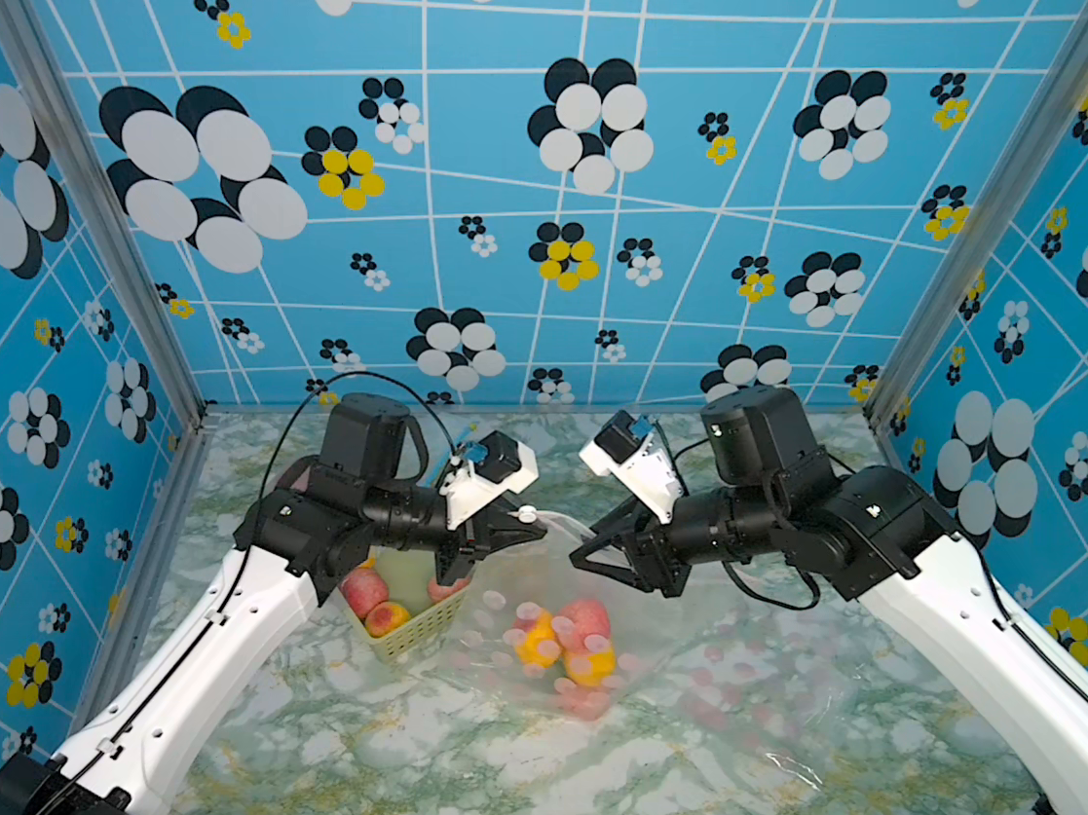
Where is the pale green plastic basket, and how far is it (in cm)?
(409, 575), 100.2 cm
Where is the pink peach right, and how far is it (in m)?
(586, 616), 0.779 m
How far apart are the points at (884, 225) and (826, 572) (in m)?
0.756
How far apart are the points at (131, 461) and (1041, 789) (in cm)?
112.2
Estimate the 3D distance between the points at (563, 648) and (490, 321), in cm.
56.0
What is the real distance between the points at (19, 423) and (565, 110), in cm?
75.4
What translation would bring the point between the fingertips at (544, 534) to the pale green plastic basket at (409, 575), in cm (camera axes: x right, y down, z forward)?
-16.4, 8.6, 32.4
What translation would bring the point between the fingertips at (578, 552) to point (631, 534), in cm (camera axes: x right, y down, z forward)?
3.4, -2.4, -8.2
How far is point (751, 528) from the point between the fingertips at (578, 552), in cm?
16.9
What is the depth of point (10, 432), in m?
0.817
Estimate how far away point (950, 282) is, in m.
1.033
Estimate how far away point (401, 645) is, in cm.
92.4
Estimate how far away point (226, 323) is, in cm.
113.8
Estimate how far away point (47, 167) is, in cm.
87.6
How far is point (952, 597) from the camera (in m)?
0.441
